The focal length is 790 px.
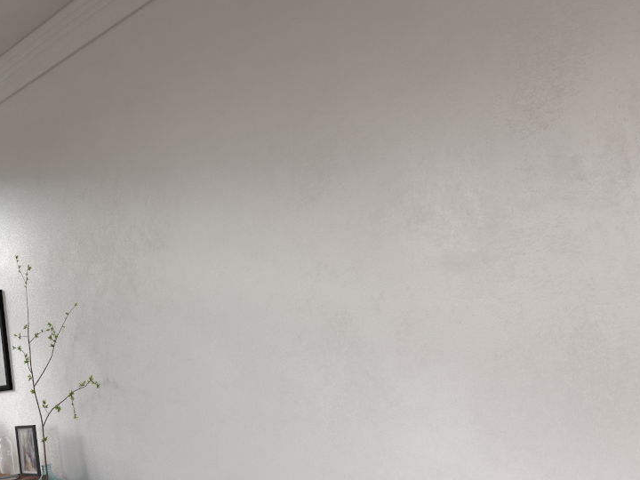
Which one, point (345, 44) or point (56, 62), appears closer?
point (345, 44)

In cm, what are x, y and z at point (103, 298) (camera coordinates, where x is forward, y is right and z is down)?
(532, -148, 40)

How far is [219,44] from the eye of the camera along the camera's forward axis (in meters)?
4.50

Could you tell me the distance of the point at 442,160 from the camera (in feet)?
11.5

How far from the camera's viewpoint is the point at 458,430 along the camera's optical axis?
3.46 metres

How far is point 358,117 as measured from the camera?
3830 mm

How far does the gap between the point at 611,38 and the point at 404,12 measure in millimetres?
981

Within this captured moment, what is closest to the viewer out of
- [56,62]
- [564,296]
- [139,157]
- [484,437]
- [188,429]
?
[564,296]

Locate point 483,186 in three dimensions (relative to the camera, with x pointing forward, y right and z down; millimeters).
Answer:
(3382, 691, -227)

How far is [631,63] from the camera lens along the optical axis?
2974 mm

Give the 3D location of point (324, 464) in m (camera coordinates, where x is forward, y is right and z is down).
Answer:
(3.99, 0.02, 1.15)

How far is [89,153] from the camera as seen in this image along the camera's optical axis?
213 inches

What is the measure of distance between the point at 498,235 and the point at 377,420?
1.09 metres

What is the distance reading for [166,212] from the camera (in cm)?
484

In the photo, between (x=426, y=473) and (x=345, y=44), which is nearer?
(x=426, y=473)

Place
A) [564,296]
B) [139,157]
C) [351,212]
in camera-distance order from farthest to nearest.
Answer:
1. [139,157]
2. [351,212]
3. [564,296]

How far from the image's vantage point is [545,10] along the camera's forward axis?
3198mm

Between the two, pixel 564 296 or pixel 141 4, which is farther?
pixel 141 4

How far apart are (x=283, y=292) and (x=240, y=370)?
57 centimetres

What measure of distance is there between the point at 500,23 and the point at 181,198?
2.21 meters

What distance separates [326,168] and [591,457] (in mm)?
1819

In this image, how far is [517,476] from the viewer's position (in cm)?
327

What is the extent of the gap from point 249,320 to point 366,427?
0.95 metres
